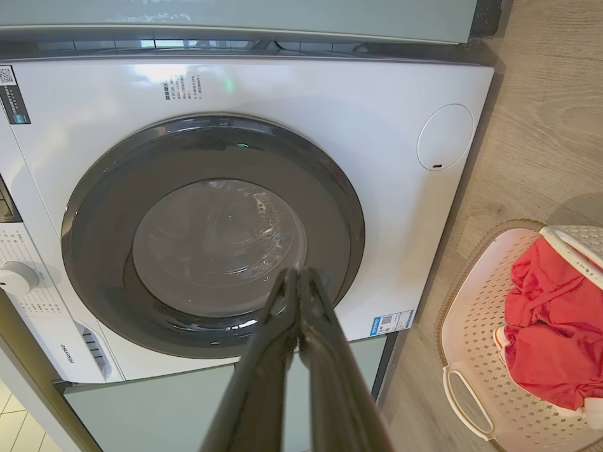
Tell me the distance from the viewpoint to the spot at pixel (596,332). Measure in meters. 0.360 m
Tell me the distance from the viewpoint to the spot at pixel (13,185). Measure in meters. 0.419 m
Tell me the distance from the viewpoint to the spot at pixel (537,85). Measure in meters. 0.475 m
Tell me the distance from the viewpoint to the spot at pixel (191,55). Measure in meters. 0.407 m
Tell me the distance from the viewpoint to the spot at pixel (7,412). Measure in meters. 1.381 m
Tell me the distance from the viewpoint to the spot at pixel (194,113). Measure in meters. 0.428 m
